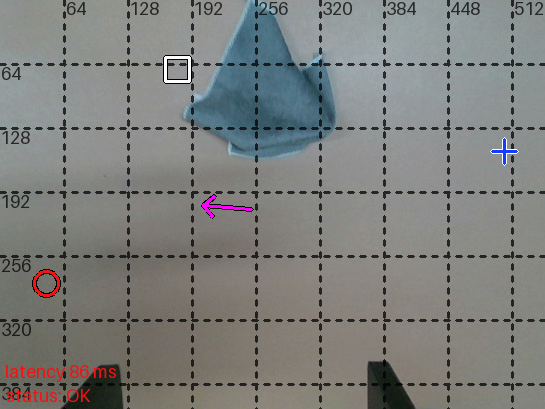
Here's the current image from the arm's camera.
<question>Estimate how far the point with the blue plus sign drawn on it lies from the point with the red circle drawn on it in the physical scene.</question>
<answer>0.700 m</answer>
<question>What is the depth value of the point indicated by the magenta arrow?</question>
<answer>0.606 m</answer>
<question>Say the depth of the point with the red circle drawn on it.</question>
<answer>0.635 m</answer>
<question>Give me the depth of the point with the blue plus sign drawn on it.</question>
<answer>0.579 m</answer>
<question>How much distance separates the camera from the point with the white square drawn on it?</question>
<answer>0.565 m</answer>
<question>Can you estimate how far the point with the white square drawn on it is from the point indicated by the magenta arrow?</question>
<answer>0.189 m</answer>
